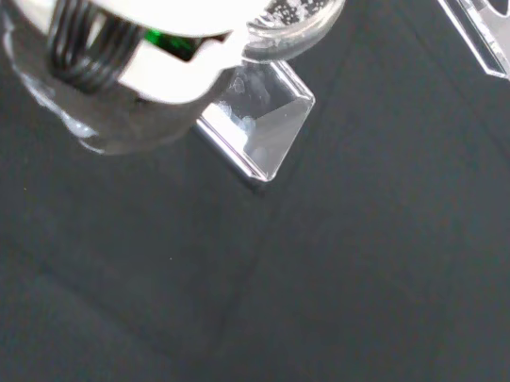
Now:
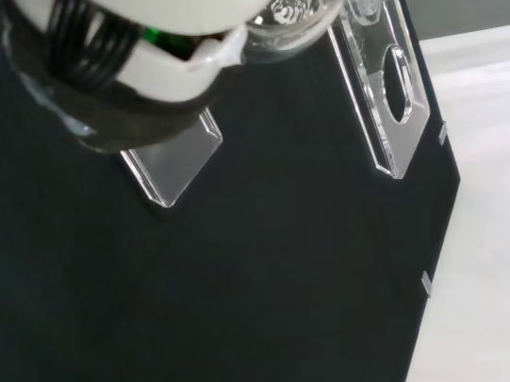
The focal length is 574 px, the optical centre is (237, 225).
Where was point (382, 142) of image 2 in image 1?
[487, 43]
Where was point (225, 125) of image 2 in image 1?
[317, 85]
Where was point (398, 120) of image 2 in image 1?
[503, 13]
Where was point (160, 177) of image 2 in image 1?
[256, 152]
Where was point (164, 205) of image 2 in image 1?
[265, 179]
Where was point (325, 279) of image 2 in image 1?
[467, 231]
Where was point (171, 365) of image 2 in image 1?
[306, 343]
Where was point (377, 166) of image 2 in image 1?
[487, 71]
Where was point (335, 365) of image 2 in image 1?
[498, 323]
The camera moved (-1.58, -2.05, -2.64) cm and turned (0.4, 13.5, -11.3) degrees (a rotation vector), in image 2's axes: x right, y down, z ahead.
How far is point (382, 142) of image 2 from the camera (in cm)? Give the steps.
Same point in image 1: (487, 43)
Lens distortion: small
Without the rotation = (487, 43) rotated by (-0.4, -13.5, 11.3) degrees = (366, 97)
Shift in y = 97 - 142 = -45 px
Pixels from centre = 97 - 225 = -128 px
Depth = (focal length * move down - pixels from centre * move ahead) / shift = (574 * (-2.05) - (-128) * (-2.64)) / (-45) = (-1176.7 - 337.92) / (-45) = -1514.62 / (-45) = 33.7 cm
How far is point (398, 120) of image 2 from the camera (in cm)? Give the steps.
Same point in image 1: (503, 13)
Lens distortion: small
Without the rotation = (503, 13) rotated by (-0.4, -13.5, 11.3) degrees = (385, 73)
Shift in y = 73 - 120 = -47 px
Pixels from centre = 73 - 225 = -152 px
Depth = (focal length * move down - pixels from centre * move ahead) / shift = (574 * (-2.05) - (-152) * (-2.64)) / (-47) = (-1176.7 - 401.28) / (-47) = -1577.98 / (-47) = 33.6 cm
